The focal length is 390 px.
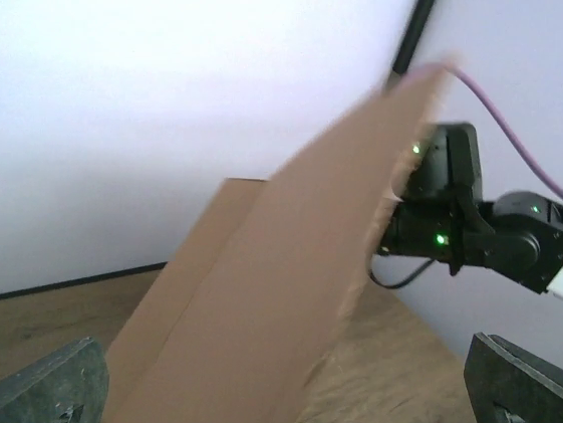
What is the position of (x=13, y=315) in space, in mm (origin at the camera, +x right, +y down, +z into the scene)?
(-443, 172, 643)

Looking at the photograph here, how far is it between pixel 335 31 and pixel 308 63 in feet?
0.27

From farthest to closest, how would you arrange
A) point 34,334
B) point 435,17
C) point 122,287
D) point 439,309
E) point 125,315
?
point 439,309
point 435,17
point 122,287
point 125,315
point 34,334

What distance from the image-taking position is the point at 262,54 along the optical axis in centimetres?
72.0

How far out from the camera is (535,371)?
0.07 m

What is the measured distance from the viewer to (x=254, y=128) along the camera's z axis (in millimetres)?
799

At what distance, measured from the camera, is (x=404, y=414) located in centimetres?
66.0

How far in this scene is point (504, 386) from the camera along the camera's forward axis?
7.8cm

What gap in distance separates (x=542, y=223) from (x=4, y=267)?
0.78 meters

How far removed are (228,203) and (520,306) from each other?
65.4 cm

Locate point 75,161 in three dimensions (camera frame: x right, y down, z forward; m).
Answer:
(-0.337, -0.082, 0.642)

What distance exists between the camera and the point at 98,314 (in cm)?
68.5

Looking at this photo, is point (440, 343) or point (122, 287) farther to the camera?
point (440, 343)

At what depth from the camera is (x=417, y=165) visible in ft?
1.11

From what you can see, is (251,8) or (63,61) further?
(251,8)

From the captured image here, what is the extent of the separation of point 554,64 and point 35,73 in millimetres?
808

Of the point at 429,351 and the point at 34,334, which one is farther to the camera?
the point at 429,351

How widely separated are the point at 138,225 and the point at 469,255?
2.064 ft

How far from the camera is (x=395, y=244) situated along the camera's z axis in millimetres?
374

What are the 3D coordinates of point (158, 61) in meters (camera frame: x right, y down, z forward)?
(-0.197, -0.238, 0.628)

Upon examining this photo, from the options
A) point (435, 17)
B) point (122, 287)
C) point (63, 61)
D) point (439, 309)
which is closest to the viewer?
point (63, 61)

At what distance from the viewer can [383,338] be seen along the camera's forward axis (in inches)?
31.50

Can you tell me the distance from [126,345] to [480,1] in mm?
825
